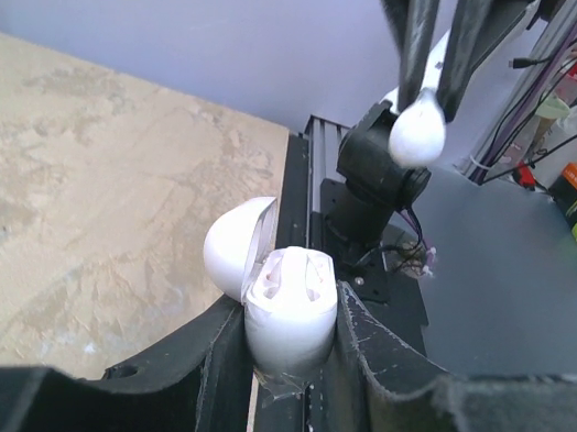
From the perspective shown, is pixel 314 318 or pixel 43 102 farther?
pixel 43 102

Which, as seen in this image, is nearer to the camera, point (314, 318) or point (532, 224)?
point (314, 318)

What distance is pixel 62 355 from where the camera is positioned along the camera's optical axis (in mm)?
298

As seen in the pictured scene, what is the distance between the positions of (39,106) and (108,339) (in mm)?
334

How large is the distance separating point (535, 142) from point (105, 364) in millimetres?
770

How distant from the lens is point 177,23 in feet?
2.124

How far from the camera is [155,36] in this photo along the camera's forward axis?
660 mm

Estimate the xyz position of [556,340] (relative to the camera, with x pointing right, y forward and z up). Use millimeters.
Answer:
(304, 461, -141)

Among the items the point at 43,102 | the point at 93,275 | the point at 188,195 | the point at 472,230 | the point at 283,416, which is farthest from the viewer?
the point at 472,230

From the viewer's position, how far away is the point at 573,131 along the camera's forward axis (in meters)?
0.747

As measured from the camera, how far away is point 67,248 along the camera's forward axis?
14.53 inches

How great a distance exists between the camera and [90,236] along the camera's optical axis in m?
0.387

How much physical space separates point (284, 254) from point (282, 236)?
34.6cm

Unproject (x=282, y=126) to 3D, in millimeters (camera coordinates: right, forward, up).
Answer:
(-9, 677, 139)

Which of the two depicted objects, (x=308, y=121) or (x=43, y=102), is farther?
(x=308, y=121)

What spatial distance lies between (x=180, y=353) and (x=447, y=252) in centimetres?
49.8

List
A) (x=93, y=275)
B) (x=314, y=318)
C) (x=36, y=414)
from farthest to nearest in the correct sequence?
(x=93, y=275) → (x=314, y=318) → (x=36, y=414)

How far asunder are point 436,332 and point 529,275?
222 mm

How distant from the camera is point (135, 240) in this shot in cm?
40.0

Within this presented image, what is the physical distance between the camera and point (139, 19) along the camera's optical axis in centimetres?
64.7

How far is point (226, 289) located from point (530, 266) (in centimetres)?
57.4

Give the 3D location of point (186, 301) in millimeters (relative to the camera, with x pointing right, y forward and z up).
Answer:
(-85, 364, -72)

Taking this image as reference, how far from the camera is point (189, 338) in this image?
95 mm
